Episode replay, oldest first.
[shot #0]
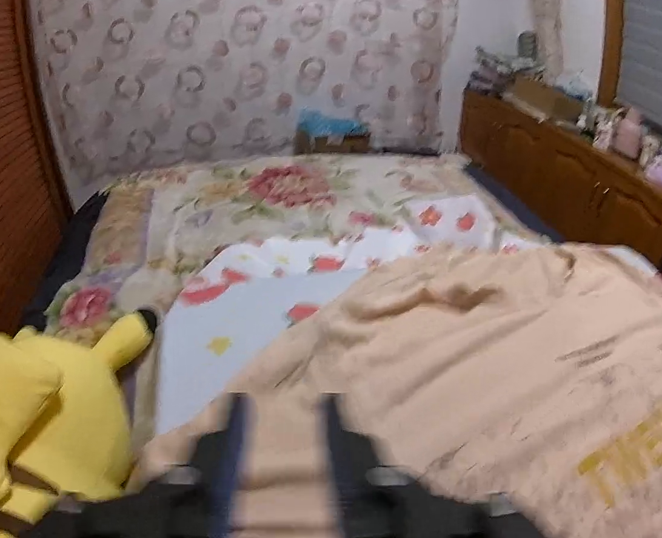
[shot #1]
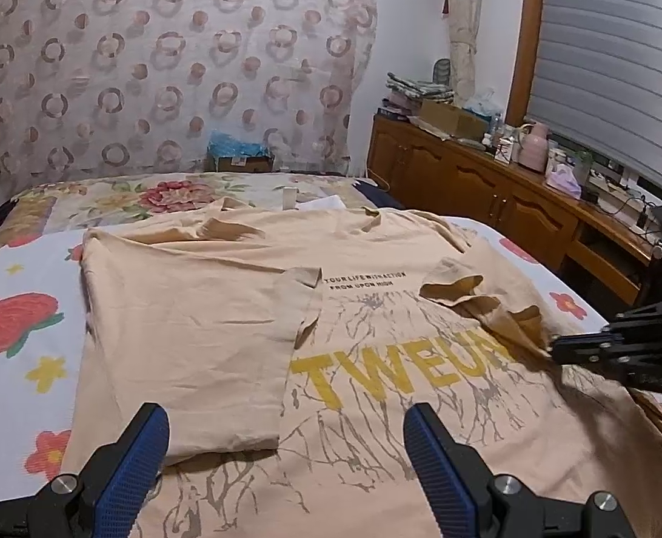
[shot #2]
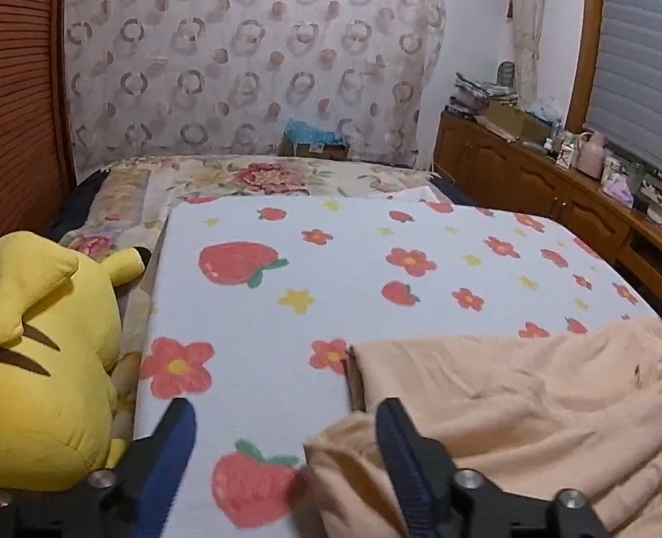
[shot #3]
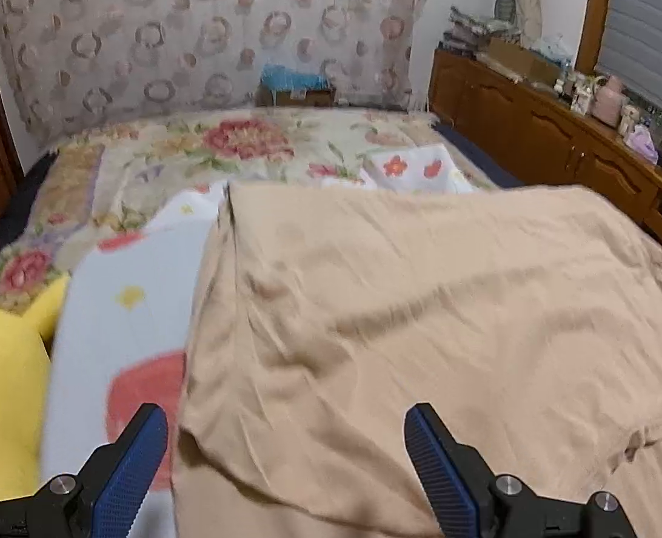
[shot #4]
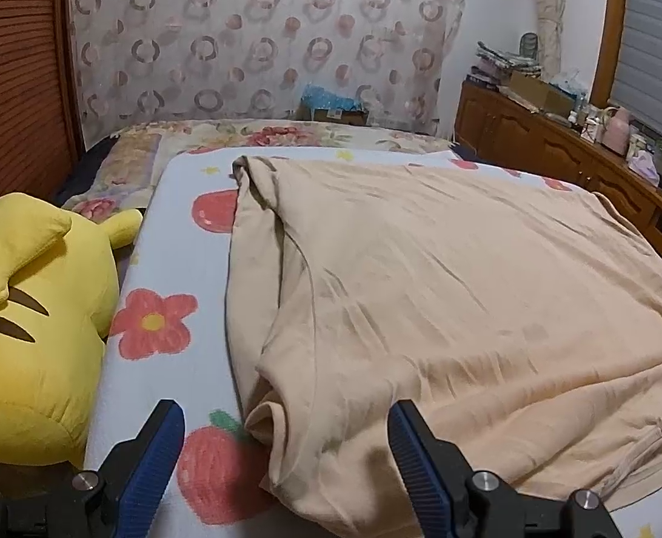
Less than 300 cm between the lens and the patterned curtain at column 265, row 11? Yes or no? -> Yes.
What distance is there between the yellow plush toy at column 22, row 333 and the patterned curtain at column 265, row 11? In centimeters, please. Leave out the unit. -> 199.0
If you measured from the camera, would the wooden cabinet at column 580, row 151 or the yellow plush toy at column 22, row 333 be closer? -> yellow plush toy
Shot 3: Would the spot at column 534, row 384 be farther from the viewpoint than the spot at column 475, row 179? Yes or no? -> No.
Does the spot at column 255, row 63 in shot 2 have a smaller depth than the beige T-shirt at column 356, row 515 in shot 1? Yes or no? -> No.
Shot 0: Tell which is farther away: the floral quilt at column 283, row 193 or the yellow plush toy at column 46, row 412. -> floral quilt
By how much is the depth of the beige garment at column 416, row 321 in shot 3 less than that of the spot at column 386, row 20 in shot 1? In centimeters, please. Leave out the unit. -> 172.9
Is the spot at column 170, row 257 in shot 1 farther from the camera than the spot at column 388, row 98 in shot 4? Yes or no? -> No.
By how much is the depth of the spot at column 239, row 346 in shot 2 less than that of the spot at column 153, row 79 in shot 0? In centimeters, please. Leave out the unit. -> 131.2
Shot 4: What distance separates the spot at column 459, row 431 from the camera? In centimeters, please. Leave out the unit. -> 14.6
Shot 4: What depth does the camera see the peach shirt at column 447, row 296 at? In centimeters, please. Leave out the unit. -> 21.7
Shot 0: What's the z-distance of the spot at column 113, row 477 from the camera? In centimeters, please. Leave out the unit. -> 32.8
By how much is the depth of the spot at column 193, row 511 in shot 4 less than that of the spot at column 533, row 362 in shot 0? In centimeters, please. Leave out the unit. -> 15.7
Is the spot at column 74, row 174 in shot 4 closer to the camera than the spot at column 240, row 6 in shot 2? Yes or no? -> Yes.
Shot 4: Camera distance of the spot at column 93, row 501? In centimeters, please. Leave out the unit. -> 5.7
